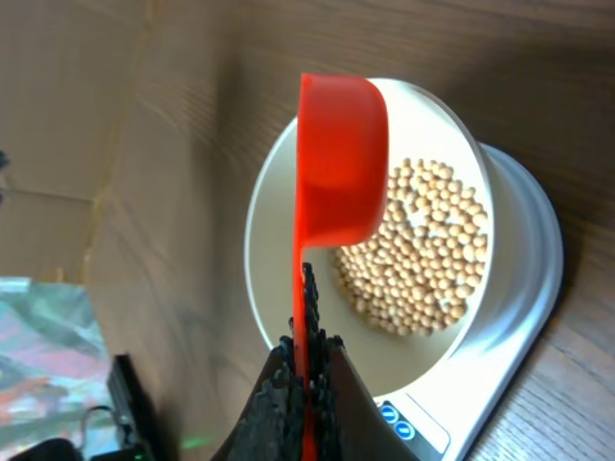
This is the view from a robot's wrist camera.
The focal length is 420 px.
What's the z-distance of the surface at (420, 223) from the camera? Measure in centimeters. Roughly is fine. The surface at (420, 223) sits about 25 cm away.
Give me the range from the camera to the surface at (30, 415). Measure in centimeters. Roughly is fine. About 103 cm from the camera.
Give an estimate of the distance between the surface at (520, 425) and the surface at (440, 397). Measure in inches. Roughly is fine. They're about 2 in apart.
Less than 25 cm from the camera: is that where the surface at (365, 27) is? No.
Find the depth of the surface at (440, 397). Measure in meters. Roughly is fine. Depth: 0.26 m.
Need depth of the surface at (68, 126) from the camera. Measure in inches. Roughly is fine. Close to 32 in.
